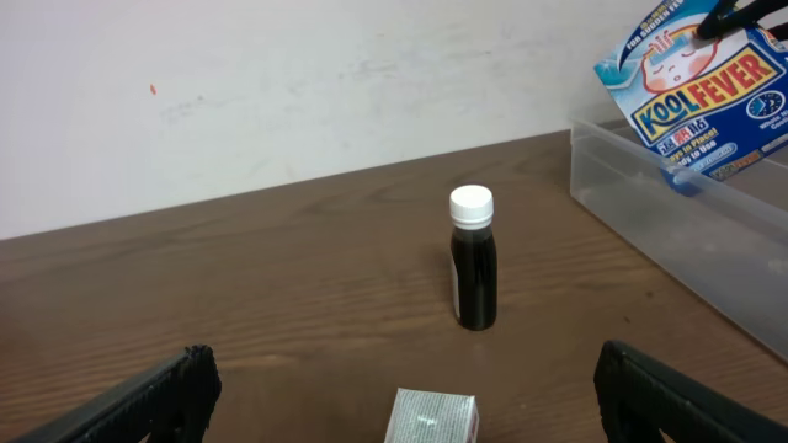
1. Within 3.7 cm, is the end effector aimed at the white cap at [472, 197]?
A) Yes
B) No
B) No
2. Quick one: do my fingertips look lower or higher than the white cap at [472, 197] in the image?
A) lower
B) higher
A) lower
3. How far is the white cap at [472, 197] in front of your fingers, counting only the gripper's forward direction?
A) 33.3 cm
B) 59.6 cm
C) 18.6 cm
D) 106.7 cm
C) 18.6 cm
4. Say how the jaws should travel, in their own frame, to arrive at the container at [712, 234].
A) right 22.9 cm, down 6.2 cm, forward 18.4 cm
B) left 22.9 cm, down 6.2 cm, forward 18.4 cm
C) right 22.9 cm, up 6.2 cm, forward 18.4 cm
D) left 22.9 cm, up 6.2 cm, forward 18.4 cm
A) right 22.9 cm, down 6.2 cm, forward 18.4 cm
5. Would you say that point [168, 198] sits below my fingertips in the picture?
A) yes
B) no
B) no
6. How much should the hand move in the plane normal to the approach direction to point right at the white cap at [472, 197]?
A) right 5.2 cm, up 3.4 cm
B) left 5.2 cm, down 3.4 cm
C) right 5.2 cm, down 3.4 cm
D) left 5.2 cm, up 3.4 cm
C) right 5.2 cm, down 3.4 cm
